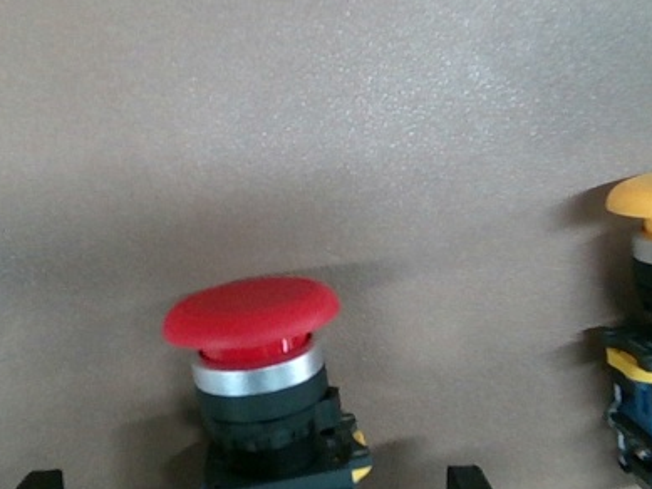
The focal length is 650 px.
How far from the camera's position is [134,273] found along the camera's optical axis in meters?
0.156

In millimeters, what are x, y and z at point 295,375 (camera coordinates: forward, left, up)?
(136, 6, -28)

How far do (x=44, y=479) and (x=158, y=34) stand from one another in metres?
0.104

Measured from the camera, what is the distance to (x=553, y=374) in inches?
6.62

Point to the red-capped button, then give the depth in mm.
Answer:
[262,427], 137 mm

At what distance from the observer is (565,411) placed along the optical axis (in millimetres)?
170

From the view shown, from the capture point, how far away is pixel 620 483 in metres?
0.173

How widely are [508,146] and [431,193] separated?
22mm

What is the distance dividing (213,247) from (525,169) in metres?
0.079

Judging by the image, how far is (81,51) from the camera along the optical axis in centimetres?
14.8

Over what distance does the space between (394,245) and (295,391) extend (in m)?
0.045

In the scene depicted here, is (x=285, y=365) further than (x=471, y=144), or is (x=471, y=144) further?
(x=471, y=144)

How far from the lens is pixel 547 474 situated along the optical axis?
0.171 meters

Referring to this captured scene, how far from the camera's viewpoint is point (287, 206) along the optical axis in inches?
6.20

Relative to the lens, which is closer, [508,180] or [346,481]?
[346,481]

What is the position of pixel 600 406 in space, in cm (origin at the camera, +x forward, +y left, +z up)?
(17.0, -7.1, -4.2)

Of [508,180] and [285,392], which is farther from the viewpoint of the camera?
[508,180]

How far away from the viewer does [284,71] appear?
153 mm
